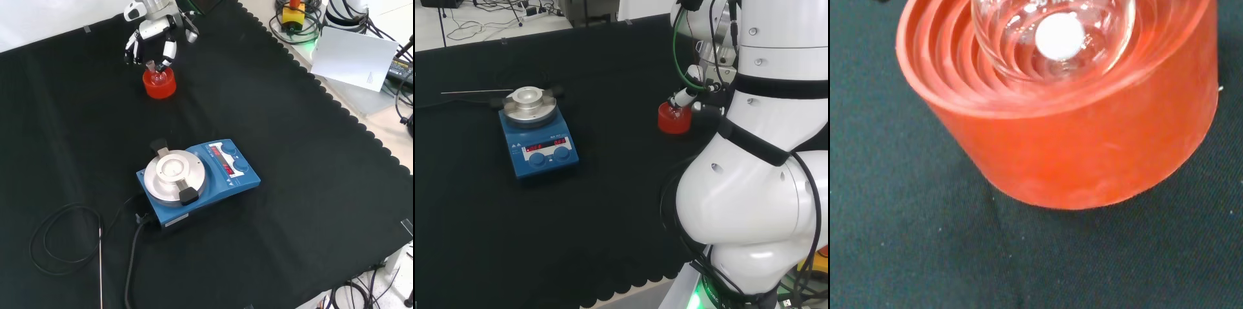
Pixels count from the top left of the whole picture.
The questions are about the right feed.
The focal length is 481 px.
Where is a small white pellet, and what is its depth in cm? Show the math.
Position in the image: (1060, 35)
Edges: (1038, 47), (1082, 26)
Apparent size = √((1082 - 1038)² + (47 - 26)²) = 49 px
True size ≈ 1.3 cm
Depth = focal length · true size / apparent size = 481 · 1.3 / 49 = 12.8 cm
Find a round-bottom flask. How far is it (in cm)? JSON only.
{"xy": [1056, 5], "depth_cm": 13.4}
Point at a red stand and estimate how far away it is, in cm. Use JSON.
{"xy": [1068, 128], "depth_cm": 11.8}
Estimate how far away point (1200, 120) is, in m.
0.14
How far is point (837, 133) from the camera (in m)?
0.20
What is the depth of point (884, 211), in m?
0.17
